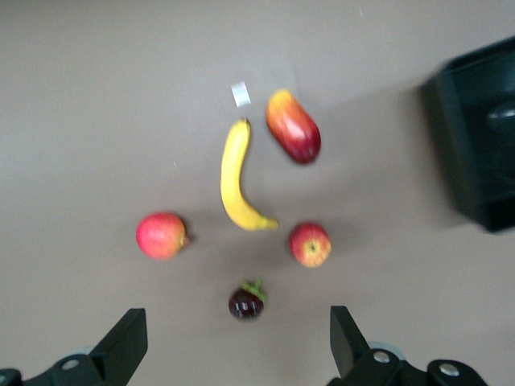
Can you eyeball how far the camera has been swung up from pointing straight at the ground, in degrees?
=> 11
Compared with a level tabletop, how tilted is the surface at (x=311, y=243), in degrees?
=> 19
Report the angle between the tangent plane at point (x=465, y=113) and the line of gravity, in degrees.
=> 90
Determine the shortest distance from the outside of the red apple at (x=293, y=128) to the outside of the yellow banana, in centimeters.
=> 2.7
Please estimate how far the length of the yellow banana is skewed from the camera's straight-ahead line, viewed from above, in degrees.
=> 20
